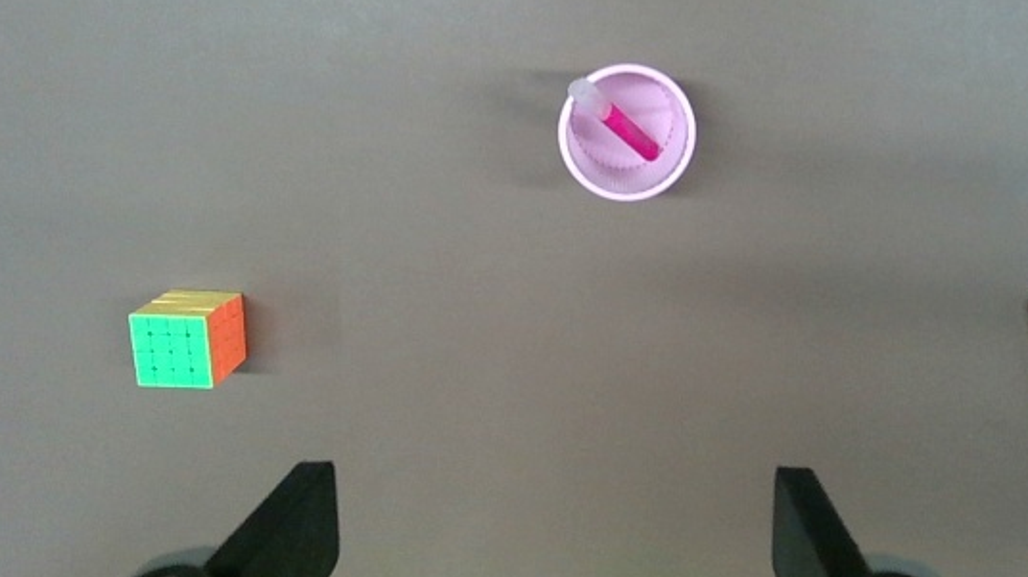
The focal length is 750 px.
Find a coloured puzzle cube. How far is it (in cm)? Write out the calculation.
Position in the image: (188, 338)
Opposite edges: (187, 290), (187, 388)
Apparent span = 388 - 290 = 98 px
Real span ≈ 8.0 cm
Depth = focal length * real span / apparent span = 750 * 8.0 / 98 = 61.2 cm
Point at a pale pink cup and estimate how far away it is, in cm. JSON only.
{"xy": [654, 179], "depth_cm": 51.7}
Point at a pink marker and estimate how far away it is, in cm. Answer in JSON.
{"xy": [582, 89], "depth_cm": 47.0}
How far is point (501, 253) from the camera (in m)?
0.610
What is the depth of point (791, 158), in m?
0.592
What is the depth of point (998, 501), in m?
0.667
